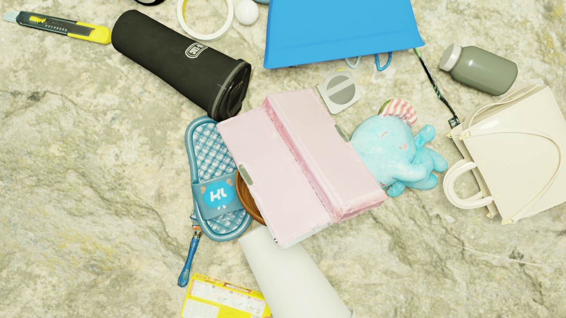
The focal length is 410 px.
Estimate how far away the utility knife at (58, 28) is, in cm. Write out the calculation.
Edge pixels: (4, 14), (111, 36)
True size parallel to the image plane ≈ 18.3 cm
Apparent size = √((111 − 4)² + (36 − 14)²) = 109 px
Distance from the camera = focal length × true size ÷ apparent size = 410 × 18.3 ÷ 109 = 68.8 cm
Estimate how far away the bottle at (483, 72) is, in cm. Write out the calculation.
Edge pixels: (443, 53), (513, 82)
True size parallel to the image plane ≈ 12.3 cm
Apparent size = √((513 − 443)² + (82 − 53)²) = 76 px
Distance from the camera = focal length × true size ÷ apparent size = 410 × 12.3 ÷ 76 = 66.4 cm
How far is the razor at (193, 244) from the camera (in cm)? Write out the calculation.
Edge pixels: (194, 210), (179, 286)
True size parallel to the image plane ≈ 13.6 cm
Apparent size = √((194 − 179)² + (286 − 210)²) = 77 px
Distance from the camera = focal length × true size ÷ apparent size = 410 × 13.6 ÷ 77 = 72.4 cm
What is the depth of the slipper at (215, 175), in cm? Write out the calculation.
Edge pixels: (194, 119), (229, 240)
True size parallel to the image plane ≈ 21.0 cm
Apparent size = √((229 − 194)² + (240 − 119)²) = 126 px
Distance from the camera = focal length × true size ÷ apparent size = 410 × 21.0 ÷ 126 = 68.3 cm
